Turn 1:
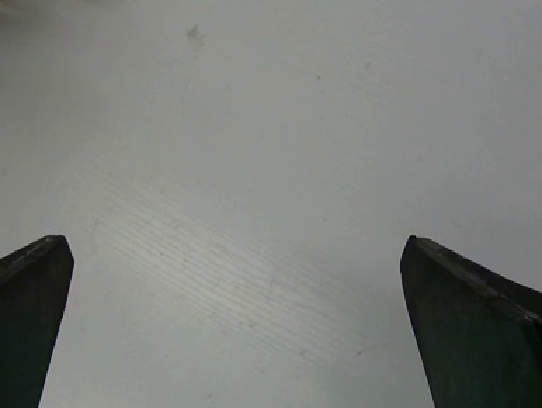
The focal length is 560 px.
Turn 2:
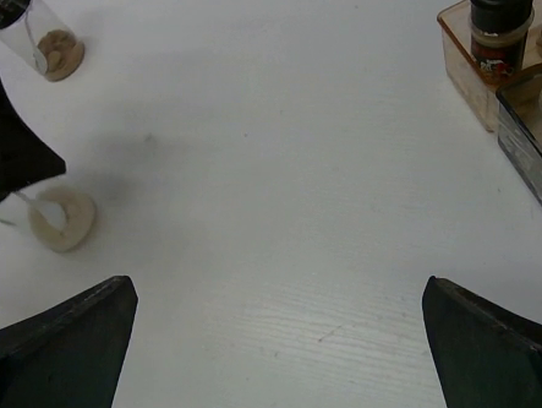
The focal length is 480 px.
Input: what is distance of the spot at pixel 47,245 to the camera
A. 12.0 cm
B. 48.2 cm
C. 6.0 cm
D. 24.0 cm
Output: B.
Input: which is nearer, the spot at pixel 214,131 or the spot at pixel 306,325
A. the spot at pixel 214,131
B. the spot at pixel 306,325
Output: B.
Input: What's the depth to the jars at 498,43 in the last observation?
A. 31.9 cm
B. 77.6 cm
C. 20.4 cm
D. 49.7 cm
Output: A.
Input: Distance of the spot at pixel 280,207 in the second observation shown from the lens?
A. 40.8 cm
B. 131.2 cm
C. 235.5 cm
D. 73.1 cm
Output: A.
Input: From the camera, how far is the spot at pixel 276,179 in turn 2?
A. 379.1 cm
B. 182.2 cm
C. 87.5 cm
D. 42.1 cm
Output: D.
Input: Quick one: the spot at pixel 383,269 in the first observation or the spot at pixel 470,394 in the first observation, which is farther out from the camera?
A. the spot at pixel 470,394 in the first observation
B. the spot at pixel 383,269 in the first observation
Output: B.
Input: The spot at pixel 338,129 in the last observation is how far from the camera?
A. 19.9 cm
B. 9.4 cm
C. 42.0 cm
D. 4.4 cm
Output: C.
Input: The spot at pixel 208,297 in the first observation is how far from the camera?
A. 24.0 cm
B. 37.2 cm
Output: B.
